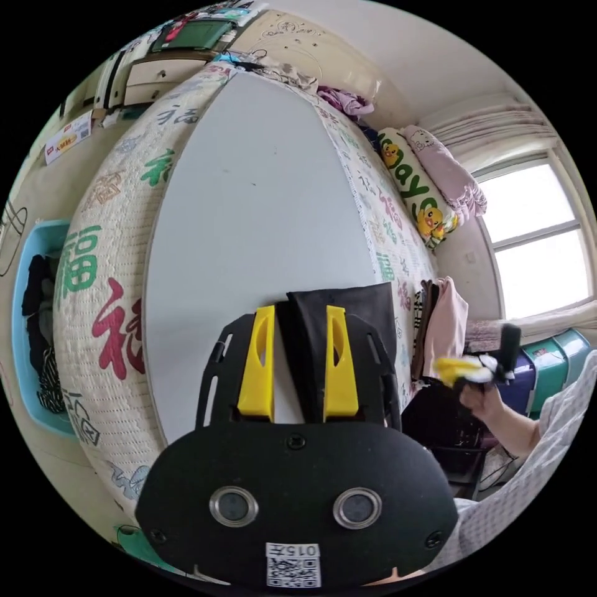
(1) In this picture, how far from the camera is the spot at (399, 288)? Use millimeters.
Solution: That's 525 mm.
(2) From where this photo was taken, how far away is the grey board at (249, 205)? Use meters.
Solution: 0.232 m or so.
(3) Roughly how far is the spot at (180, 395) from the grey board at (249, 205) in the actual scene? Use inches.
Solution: I get 10.4 in.
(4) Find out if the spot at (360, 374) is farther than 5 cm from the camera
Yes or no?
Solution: Yes.
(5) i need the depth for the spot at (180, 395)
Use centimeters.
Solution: Roughly 13.9 cm.
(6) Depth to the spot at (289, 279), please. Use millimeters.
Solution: Around 249 mm.
